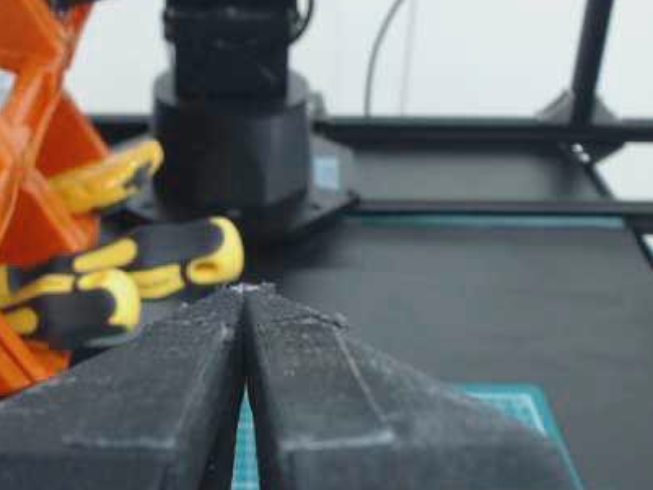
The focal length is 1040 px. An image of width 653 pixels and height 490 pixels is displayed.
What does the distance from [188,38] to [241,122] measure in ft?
0.22

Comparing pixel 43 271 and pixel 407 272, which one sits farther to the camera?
pixel 407 272

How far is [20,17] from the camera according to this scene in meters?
0.37

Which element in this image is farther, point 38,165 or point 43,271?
point 38,165

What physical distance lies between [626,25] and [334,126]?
36.62 inches

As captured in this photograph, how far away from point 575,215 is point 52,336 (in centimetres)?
53.4

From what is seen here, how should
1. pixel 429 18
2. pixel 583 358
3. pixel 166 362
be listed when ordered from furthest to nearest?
pixel 429 18
pixel 583 358
pixel 166 362

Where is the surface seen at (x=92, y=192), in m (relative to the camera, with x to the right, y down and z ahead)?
(-0.106, -0.024, 0.465)

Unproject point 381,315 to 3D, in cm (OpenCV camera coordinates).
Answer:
(3.6, 4.6, 68.2)

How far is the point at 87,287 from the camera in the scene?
36.7 cm

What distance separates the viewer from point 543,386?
0.63 metres

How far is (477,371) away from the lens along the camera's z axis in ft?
2.08

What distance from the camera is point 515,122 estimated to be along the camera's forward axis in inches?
37.02

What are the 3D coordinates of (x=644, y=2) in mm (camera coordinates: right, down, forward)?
(499, -382, 1667)

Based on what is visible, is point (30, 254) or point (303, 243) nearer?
point (30, 254)

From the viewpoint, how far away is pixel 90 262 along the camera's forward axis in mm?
387

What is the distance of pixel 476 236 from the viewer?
2.555 feet

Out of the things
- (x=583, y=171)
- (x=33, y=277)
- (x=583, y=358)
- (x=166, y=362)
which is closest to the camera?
(x=166, y=362)

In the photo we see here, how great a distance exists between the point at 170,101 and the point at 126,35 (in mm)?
760

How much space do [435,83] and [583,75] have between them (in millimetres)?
720

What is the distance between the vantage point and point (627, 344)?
26.57 inches

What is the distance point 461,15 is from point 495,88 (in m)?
0.14

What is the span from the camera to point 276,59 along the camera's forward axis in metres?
0.73
